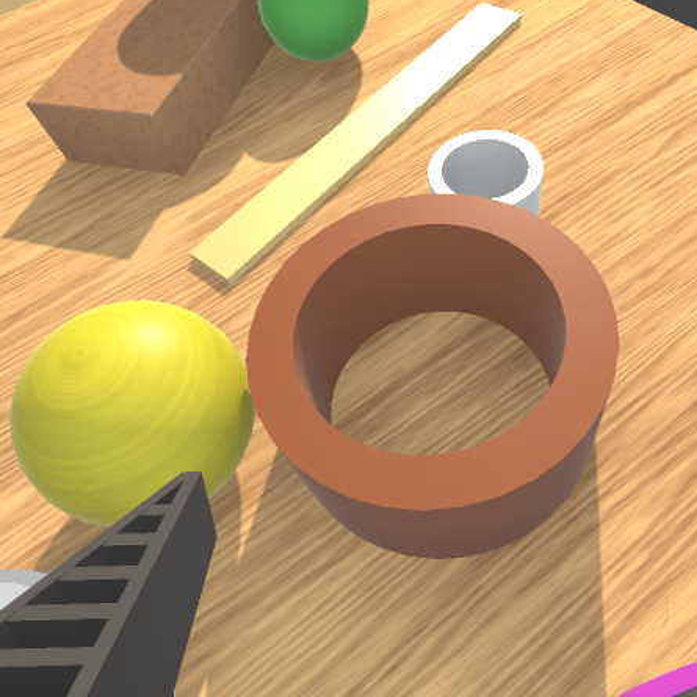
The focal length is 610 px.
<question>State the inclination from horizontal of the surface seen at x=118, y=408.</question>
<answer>34°</answer>
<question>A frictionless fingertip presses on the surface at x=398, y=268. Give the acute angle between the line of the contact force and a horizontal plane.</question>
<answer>0°</answer>
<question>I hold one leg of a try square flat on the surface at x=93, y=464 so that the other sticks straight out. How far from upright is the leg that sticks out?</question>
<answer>50°</answer>
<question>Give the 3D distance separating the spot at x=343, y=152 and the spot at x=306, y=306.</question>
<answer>12 cm</answer>
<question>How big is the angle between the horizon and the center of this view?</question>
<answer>56°</answer>
